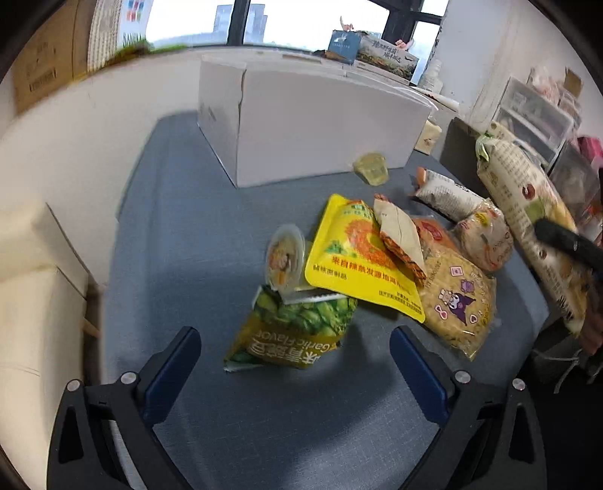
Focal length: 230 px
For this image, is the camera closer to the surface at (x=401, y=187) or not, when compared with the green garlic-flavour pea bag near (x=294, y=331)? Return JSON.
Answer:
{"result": false}
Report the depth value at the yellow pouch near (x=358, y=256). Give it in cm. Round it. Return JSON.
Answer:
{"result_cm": 14}
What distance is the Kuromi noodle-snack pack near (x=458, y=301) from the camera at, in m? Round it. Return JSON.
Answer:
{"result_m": 0.15}
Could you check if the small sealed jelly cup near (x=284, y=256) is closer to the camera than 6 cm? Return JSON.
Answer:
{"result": false}
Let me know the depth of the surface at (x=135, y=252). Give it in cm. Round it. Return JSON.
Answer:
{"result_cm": 15}
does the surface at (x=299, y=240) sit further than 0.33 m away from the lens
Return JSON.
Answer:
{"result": false}
